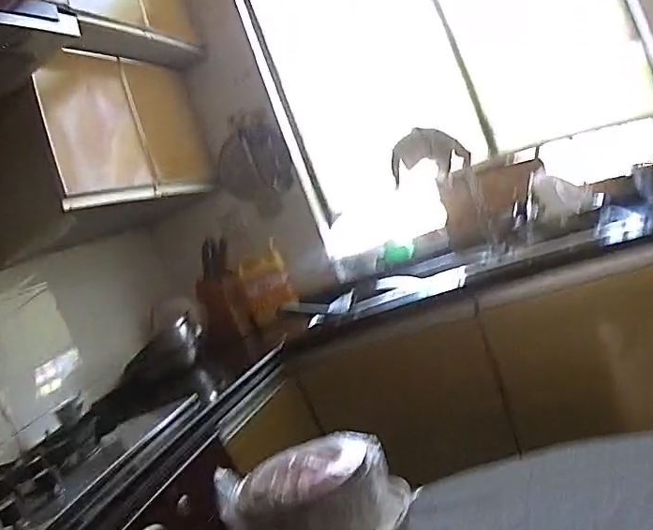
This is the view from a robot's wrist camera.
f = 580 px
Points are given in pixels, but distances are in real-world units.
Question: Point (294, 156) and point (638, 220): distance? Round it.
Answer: ~1.0 meters

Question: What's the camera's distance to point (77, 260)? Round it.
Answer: ~1.6 meters

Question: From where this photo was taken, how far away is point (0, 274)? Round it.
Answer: ~1.3 meters

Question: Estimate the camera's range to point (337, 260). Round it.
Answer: ~1.8 meters

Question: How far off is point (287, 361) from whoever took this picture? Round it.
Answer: ~1.3 meters

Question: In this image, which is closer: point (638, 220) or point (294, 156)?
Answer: point (638, 220)

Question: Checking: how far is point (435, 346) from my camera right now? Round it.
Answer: ~1.2 meters

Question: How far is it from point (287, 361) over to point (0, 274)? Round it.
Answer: ~0.8 meters

